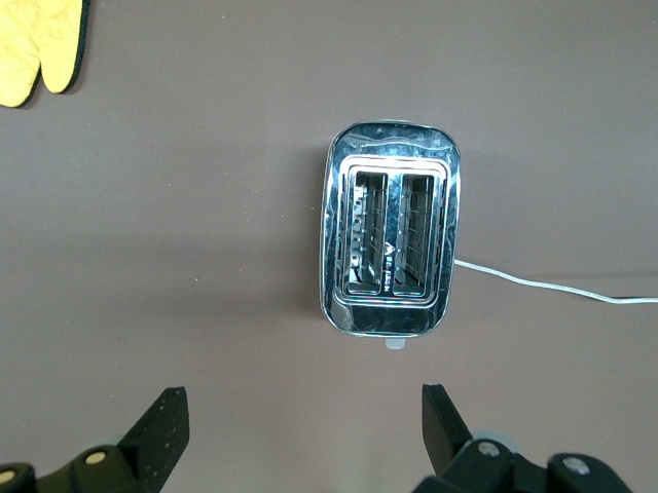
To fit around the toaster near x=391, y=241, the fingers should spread 16 cm.
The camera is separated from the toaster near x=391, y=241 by 45 cm.
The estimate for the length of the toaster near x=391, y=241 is 24 cm.
